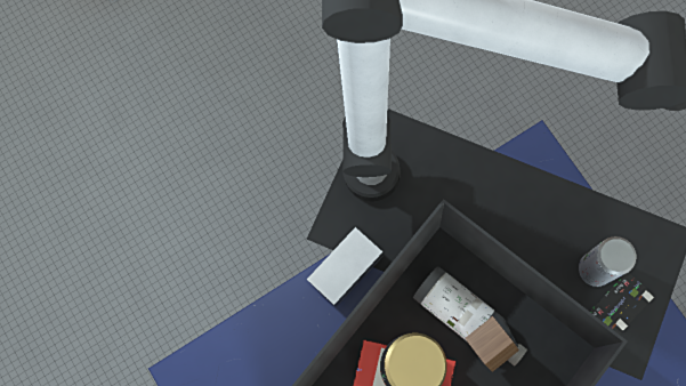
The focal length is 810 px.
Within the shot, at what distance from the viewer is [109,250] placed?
6.859ft

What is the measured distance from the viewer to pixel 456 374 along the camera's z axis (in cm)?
118.7

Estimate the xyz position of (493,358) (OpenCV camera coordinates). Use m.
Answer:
(0.201, 0.220, 1.070)

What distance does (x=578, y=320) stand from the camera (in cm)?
110.0

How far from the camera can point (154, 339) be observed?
202.7cm

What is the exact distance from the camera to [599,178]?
2.03 m

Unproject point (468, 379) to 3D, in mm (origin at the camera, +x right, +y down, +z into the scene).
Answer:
(185, 275, 1184)

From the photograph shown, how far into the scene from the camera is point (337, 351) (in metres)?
1.18

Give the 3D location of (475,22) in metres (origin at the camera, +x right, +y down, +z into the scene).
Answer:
(0.112, -0.144, 0.680)

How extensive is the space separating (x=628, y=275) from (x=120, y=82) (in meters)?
1.49

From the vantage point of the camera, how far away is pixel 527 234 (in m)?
1.23

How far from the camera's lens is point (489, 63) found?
6.976ft

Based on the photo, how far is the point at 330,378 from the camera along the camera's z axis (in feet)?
3.94
